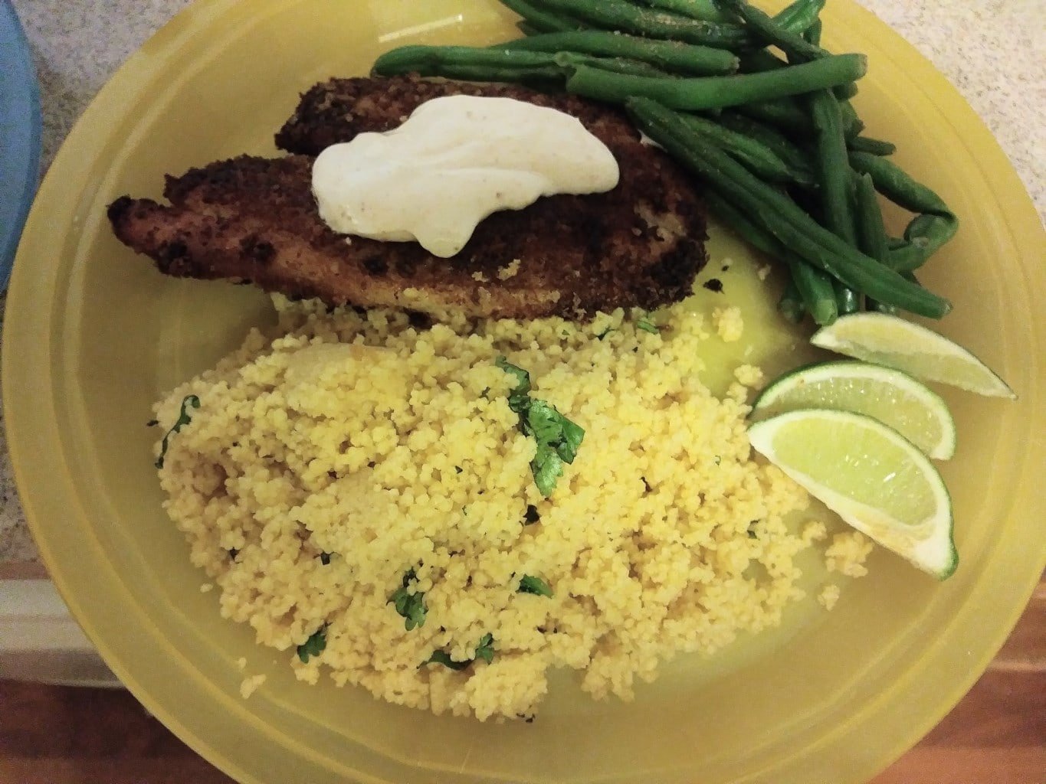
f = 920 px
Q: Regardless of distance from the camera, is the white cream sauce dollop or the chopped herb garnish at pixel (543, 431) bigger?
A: the white cream sauce dollop
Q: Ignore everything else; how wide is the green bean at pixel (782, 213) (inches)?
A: about 0.4 inches
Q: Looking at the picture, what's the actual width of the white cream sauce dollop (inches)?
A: about 1.4 inches
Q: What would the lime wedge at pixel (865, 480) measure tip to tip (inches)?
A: about 2.2 inches
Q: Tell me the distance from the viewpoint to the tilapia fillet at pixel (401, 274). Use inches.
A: about 8.9 inches
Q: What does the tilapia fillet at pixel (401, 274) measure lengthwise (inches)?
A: about 5.9 inches
